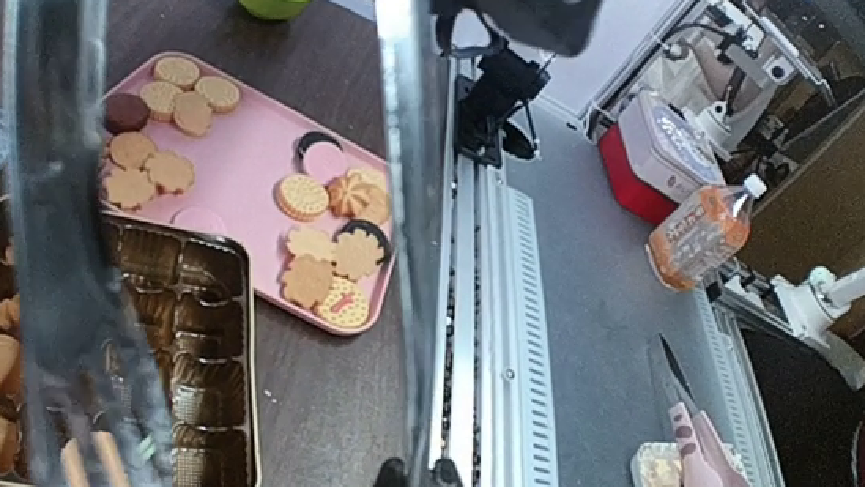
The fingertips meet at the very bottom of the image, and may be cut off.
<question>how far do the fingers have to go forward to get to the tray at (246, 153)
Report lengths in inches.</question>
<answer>15.6 in</answer>
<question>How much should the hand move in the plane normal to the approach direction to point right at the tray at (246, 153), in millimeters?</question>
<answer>Left by 161 mm / down by 64 mm</answer>
